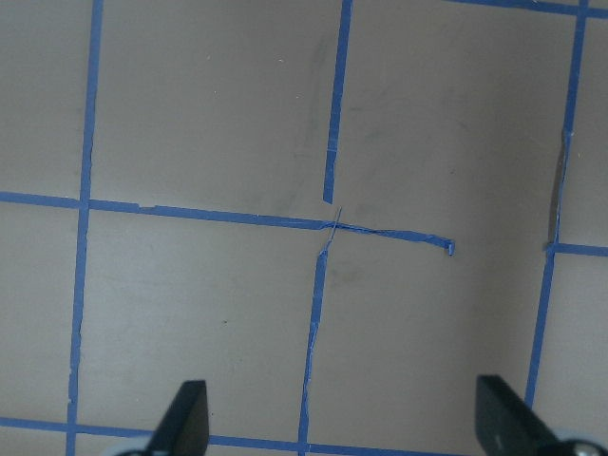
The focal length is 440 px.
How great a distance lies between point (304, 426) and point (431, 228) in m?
0.25

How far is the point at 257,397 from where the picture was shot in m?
0.47

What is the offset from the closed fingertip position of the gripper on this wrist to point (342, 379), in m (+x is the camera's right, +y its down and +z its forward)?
(0.027, 0.101, 0.307)

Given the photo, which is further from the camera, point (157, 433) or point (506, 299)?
point (506, 299)

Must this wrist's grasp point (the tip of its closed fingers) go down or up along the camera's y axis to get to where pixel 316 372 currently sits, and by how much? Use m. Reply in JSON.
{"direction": "down", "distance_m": 0.094}

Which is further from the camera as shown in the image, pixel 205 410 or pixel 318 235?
pixel 318 235

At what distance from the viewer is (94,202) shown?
44.6cm

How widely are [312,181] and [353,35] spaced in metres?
0.15

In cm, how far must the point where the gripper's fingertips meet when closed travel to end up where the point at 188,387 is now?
5.4

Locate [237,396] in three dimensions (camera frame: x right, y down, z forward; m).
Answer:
(-0.072, 0.177, 0.467)

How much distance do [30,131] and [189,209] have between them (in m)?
0.17

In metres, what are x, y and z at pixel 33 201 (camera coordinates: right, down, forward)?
(-0.274, -0.028, 0.444)

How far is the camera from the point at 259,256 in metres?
0.46

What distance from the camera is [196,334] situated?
1.510ft

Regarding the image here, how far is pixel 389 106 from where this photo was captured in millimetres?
444

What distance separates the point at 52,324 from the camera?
45.6 cm

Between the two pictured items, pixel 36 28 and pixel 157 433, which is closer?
pixel 157 433

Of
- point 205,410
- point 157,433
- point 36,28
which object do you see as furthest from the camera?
point 36,28

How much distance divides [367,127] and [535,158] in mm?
176

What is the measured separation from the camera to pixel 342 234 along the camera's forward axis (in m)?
0.45

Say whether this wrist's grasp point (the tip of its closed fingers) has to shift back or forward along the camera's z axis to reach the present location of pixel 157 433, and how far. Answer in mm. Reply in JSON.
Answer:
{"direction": "back", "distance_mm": 47}

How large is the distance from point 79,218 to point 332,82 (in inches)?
11.43

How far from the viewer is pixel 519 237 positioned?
0.46 metres

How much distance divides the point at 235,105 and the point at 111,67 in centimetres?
12.7

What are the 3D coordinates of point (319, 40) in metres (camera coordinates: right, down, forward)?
(0.014, -0.188, 0.437)

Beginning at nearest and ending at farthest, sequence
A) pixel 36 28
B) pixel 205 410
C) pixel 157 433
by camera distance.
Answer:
pixel 157 433 < pixel 205 410 < pixel 36 28

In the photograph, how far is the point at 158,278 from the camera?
0.45 m
